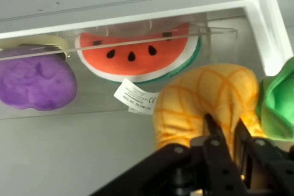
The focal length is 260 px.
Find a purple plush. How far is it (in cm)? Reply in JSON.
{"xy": [33, 80], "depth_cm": 26.0}
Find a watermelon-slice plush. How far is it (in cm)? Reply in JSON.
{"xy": [136, 57], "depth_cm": 27.2}
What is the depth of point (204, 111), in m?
0.16
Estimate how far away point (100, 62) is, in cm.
27.9
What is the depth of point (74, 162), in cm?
30.8
